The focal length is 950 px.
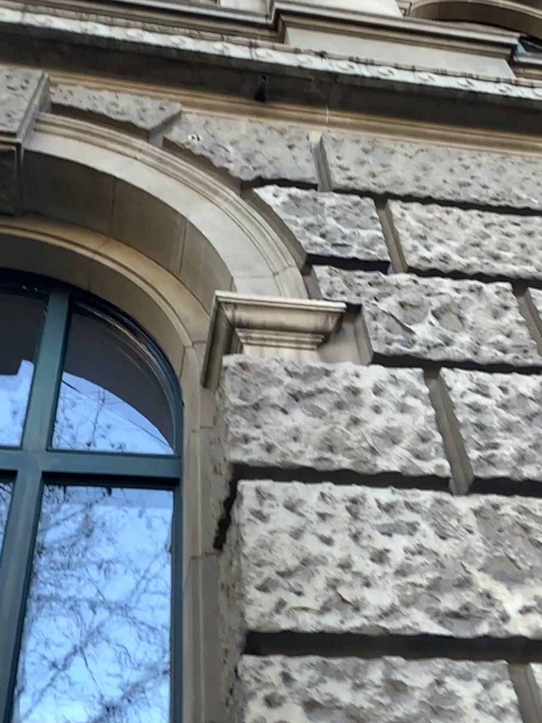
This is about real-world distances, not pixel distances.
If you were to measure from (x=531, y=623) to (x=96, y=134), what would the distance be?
8.36 feet

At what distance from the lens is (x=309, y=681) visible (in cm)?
211

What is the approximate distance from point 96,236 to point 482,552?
2.07 m

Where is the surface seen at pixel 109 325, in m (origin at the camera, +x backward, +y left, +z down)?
(-4.26, 0.72, -0.16)

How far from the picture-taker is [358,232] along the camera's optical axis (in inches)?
139

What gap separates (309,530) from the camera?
242 centimetres

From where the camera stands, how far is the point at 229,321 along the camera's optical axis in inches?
122

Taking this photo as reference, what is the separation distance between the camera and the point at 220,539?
2472 mm

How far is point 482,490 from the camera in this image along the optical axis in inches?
104

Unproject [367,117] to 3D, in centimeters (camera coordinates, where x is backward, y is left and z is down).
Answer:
(-430, -44, -113)

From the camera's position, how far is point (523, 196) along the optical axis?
13.0ft

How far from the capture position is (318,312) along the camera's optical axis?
123 inches

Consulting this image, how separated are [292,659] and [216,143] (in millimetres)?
2340

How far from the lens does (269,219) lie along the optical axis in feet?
11.6

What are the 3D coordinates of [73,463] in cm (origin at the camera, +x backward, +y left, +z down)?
(-330, 68, 35)

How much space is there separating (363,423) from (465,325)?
26.8 inches

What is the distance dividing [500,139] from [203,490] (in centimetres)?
239
